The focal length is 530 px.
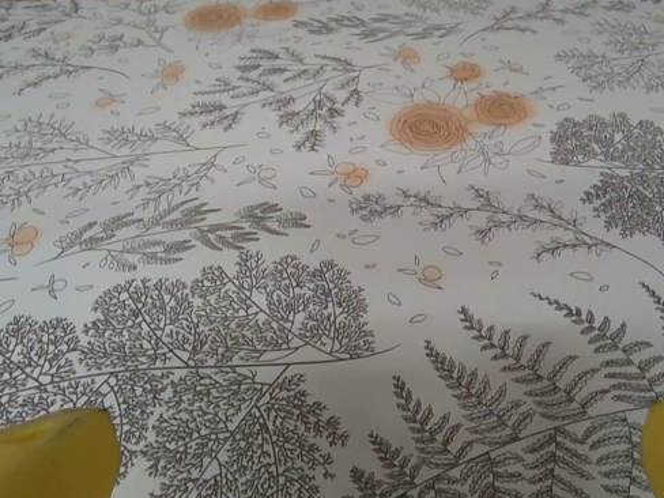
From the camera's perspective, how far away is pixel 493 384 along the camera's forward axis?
0.178 meters

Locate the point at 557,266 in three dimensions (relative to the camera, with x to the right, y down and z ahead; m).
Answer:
(0.090, 0.007, 0.207)

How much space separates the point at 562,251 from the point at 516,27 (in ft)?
0.606

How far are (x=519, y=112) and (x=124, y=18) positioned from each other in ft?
0.891

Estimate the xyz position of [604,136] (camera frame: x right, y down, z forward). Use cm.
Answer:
(13.7, -5.6, 25.3)

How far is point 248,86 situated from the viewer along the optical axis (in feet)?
0.992

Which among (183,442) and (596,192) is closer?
(183,442)

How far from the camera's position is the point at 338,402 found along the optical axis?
17.9cm

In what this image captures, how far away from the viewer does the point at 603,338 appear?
0.185 m

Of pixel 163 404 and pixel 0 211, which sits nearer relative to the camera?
pixel 163 404

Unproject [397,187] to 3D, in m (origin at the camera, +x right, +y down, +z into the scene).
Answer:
(0.030, -0.028, 0.242)

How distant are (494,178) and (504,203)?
1.6 cm

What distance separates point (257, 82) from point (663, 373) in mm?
245

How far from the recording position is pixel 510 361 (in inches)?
7.20

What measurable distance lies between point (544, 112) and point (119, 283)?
221 mm

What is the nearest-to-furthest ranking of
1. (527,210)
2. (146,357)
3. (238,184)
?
1. (146,357)
2. (527,210)
3. (238,184)

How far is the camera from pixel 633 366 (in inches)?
6.98

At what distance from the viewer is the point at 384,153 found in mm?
258

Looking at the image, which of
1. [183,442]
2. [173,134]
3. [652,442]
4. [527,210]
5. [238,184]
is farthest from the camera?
[173,134]

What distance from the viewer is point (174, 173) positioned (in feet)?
0.849

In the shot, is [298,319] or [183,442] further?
[298,319]

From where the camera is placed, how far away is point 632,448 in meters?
0.160

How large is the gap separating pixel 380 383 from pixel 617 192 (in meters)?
0.141
